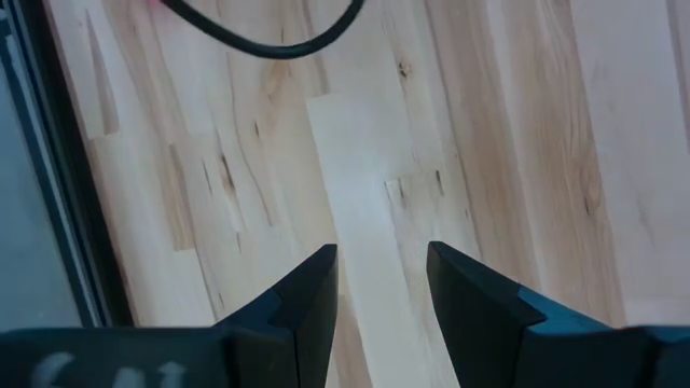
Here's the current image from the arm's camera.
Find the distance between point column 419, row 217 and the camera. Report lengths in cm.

24 centimeters.

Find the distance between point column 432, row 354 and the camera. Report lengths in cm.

25 centimeters.

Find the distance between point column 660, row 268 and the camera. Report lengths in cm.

21 centimeters.

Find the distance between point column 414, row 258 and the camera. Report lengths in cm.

25 centimeters.

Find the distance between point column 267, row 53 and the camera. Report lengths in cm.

26 centimeters.

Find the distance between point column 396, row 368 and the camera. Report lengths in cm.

26 centimeters.

